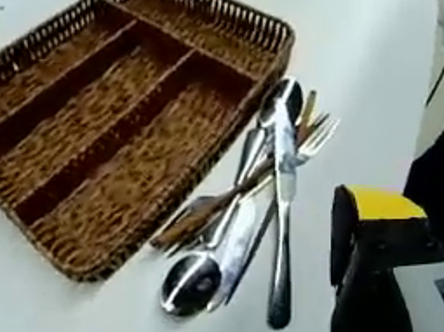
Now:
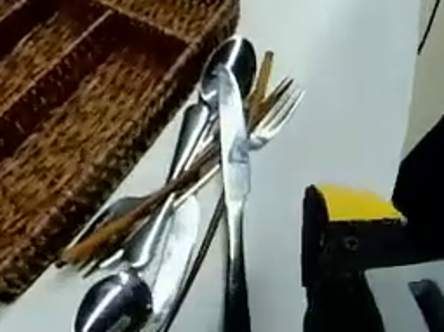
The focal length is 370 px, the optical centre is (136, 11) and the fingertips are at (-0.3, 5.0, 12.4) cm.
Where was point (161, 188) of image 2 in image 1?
[229, 190]
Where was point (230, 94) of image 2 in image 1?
[283, 122]
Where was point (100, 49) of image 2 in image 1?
[181, 80]
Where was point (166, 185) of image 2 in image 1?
[233, 187]
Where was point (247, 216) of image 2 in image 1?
[292, 213]
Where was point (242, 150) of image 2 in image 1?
[291, 164]
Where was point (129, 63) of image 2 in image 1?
[203, 93]
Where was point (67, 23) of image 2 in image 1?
[148, 56]
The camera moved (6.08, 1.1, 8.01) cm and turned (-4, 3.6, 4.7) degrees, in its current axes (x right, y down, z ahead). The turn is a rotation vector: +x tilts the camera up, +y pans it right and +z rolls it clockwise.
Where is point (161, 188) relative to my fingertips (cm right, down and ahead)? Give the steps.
Same point in image 1: (229, 190)
Lens distortion: too large to triangulate
Depth ≈ 22.9 cm
Right of the camera ≈ 1.7 cm
Down from the camera ≈ 12.0 cm
Offset = (right, down, depth) − fingertips = (1.7, 12.0, 22.9) − (-0.3, 5.0, 12.4) = (2.0, 7.0, 10.5) cm
Would the fingertips close on that exact spot? no
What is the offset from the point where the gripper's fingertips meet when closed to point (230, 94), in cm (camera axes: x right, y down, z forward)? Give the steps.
Same point in image 1: (283, 122)
Lens distortion: too large to triangulate
Depth ≈ 27.1 cm
Right of the camera ≈ 7.2 cm
Down from the camera ≈ 6.4 cm
Offset = (right, down, depth) − fingertips = (7.2, 6.4, 27.1) − (-0.3, 5.0, 12.4) = (7.5, 1.4, 14.7) cm
Would the fingertips close on that exact spot? no
